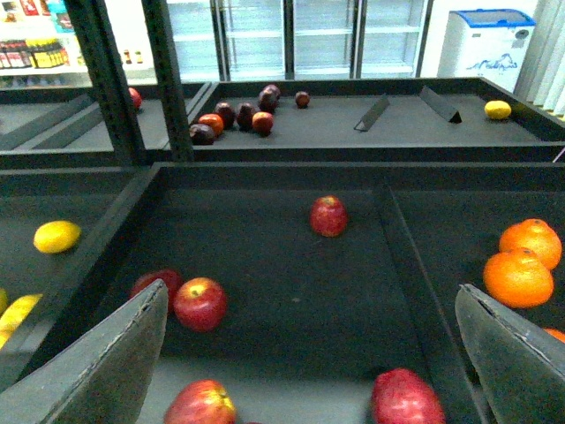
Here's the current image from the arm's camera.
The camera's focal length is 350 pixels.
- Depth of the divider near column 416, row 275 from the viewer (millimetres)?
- approx. 594 mm
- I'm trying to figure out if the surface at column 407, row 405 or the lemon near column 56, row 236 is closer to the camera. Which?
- the surface at column 407, row 405
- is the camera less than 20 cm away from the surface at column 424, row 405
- no
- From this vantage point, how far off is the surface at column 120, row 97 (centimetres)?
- approx. 86.7 cm
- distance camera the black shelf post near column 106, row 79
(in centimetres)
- approx. 81.6 cm
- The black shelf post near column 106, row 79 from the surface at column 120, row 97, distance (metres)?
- approx. 0.058 m
